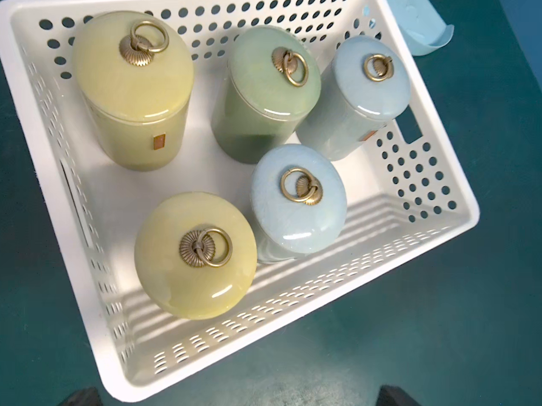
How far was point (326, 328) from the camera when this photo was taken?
0.288 metres

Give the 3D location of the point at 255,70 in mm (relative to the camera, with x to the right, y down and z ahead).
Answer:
(-13, -91, 222)

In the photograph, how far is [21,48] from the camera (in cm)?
18.4

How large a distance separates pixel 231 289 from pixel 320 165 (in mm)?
109

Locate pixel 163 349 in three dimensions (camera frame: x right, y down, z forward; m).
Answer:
(-0.088, 0.114, 0.219)

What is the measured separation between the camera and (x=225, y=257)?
17.2cm

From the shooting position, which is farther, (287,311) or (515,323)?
(515,323)

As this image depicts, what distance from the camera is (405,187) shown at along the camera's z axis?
1.113 feet

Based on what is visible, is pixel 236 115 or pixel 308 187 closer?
pixel 308 187

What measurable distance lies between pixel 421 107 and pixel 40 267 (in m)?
0.368

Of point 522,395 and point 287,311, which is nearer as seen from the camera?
point 287,311

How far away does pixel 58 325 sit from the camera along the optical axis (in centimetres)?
20.3

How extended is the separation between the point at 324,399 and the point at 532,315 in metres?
0.321

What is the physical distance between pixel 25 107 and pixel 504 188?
1.816 ft

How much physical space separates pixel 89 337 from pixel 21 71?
6.27 inches

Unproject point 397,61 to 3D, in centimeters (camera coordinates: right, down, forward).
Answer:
(11.1, -11.6, 28.2)

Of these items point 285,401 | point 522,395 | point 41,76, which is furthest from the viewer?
point 522,395

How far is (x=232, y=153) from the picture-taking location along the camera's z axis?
0.285m

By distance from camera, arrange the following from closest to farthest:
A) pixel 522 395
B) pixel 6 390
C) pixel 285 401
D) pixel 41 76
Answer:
pixel 6 390 → pixel 41 76 → pixel 285 401 → pixel 522 395

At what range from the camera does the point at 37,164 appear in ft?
0.517

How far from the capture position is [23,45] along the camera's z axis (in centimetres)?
18.8

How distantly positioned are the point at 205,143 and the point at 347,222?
0.173 m

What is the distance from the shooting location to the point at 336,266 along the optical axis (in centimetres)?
30.3
